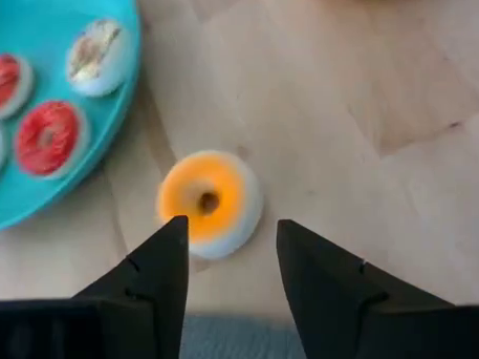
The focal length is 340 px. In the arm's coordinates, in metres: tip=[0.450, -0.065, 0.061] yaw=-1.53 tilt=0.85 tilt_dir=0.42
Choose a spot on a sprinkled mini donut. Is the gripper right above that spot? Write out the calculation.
Sprinkled mini donut: at (1, 84)
Spot straight below the gripper: (280, 263)
Error right in the image ≈ -0.174 m
Error up in the image ≈ 0.128 m
Image right, in the arm's axes = (cos(yaw), sin(yaw)) = (cos(-1.53), sin(-1.53)) = (0.041, -0.999)
Image up, in the arm's axes = (-sin(yaw), cos(yaw)) = (0.999, 0.041)
Move = error right × image right + error up × image up = -0.174 × (0.041, -0.999) + 0.128 × (0.999, 0.041) = (0.121, 0.179) m
Goal = tip + move = (0.450, -0.065) + (0.121, 0.179) = (0.571, 0.114) m
Distance to move = √(0.121² + 0.179²) = 0.216 m
Lined up (within 0.02 m)? 0.216 ≥ 0.02, so no
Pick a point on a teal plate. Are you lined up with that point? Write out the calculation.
Teal plate: at (29, 21)
Spot straight below the gripper: (280, 263)
Error right in the image ≈ -0.176 m
Error up in the image ≈ 0.198 m
Image right, in the arm's axes = (cos(yaw), sin(yaw)) = (cos(-1.53), sin(-1.53)) = (0.041, -0.999)
Image up, in the arm's axes = (-sin(yaw), cos(yaw)) = (0.999, 0.041)
Move = error right × image right + error up × image up = -0.176 × (0.041, -0.999) + 0.198 × (0.999, 0.041) = (0.191, 0.184) m
Goal = tip + move = (0.450, -0.065) + (0.191, 0.184) = (0.641, 0.119) m
Distance to move = √(0.191² + 0.184²) = 0.265 m
Lined up (within 0.02 m)? 0.265 ≥ 0.02, so no
